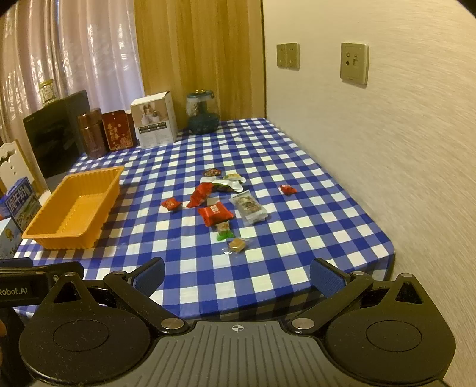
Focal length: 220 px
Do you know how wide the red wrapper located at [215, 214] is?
Approx. 36 mm

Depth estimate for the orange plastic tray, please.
Approx. 473 mm

